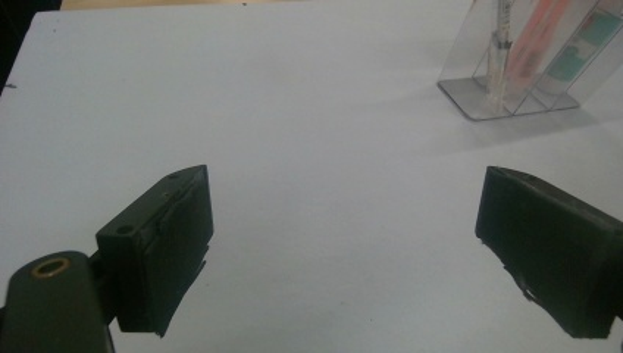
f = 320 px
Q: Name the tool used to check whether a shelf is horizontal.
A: A spirit level
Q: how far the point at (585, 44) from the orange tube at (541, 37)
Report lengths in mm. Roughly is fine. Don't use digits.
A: forty millimetres
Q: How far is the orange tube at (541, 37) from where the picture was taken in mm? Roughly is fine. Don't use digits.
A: two hundred nineteen millimetres
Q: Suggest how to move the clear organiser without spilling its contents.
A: Keep it upright and grip gently
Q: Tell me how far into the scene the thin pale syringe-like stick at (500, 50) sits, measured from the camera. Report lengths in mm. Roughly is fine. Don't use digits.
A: two hundred forty-four millimetres
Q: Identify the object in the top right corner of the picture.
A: It is a clear plastic organiser with a few items standing in it.
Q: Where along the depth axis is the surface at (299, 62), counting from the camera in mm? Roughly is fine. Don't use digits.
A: two hundred ninety-six millimetres
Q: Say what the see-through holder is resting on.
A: A white tabletop
